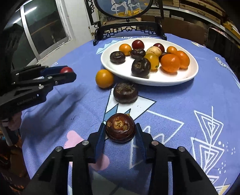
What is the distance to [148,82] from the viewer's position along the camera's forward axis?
5.32 inches

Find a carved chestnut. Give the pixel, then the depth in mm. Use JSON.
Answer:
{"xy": [120, 130], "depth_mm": 108}

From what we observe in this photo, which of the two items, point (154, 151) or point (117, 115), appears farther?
point (117, 115)

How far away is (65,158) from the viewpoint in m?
0.061

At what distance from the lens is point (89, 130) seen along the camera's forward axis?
134 mm

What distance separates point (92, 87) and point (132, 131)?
0.131m

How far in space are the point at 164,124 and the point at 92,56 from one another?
1.053 ft

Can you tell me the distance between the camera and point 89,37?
1.147 metres

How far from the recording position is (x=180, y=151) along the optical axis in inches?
2.40

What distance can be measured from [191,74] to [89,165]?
0.771 ft

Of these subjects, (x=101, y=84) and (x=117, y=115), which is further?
(x=101, y=84)

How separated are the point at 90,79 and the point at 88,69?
0.057 metres

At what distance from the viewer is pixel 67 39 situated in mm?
955

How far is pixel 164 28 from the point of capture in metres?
0.757

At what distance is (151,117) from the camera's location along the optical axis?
0.436 feet

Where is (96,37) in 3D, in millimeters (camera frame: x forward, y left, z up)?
(397, 130, 352)

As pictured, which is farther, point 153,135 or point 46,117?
point 46,117

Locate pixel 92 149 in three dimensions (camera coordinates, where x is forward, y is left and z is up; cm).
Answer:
(7.3, 2.6, -4.3)
